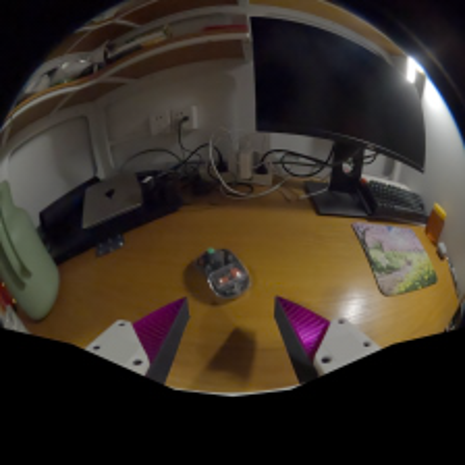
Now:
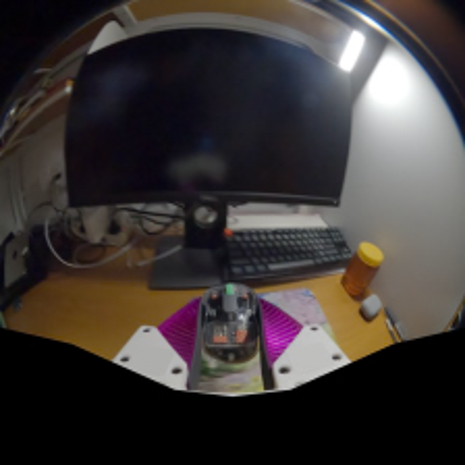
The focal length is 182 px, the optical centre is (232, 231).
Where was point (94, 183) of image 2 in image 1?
[294, 116]
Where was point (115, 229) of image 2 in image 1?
[263, 170]
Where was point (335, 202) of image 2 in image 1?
[421, 169]
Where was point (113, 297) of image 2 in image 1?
[287, 220]
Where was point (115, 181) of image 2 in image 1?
[314, 119]
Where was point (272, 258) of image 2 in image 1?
[394, 202]
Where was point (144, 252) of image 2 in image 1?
[295, 191]
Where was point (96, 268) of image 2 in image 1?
[252, 200]
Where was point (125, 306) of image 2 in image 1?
[304, 226]
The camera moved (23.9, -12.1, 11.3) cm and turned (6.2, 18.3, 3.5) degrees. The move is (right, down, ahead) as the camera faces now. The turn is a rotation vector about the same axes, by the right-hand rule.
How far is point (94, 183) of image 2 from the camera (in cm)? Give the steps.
Same point in image 1: (294, 116)
Lens distortion: too large to triangulate
Depth by eye ≈ 22.8 cm
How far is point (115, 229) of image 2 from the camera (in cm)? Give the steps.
Same point in image 1: (263, 170)
Lens distortion: too large to triangulate
Depth by eye ≈ 43.6 cm
